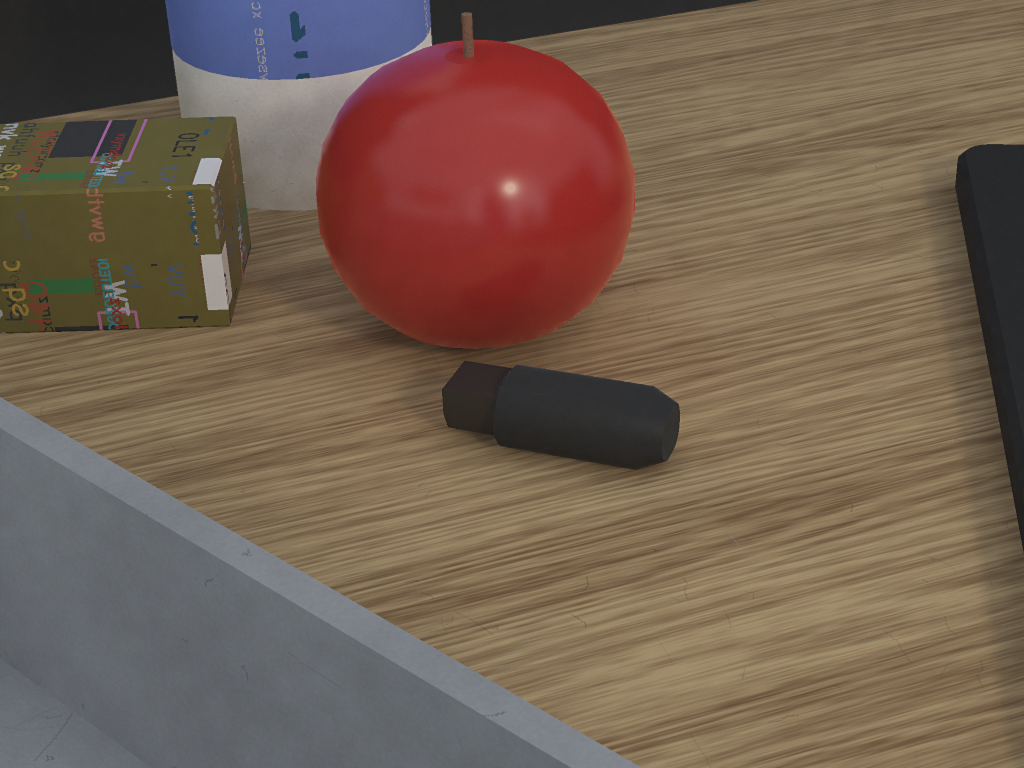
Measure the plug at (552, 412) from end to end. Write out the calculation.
Real span ≈ 5.4 cm
Edges: (442, 395), (678, 433)
Span in the image = √((678 - 442)² + (433 - 395)²) = 239 px
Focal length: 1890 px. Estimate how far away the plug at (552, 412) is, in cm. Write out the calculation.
Depth = focal length × real span / span in the image = 1890 × 5.4 / 239 = 42.7 cm
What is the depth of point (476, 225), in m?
0.43
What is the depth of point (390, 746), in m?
0.28
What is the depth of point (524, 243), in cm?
42.9
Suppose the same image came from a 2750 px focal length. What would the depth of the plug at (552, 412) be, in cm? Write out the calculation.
Depth = focal length × real span / span in the image = 2750 × 5.4 / 239 = 62.1 cm
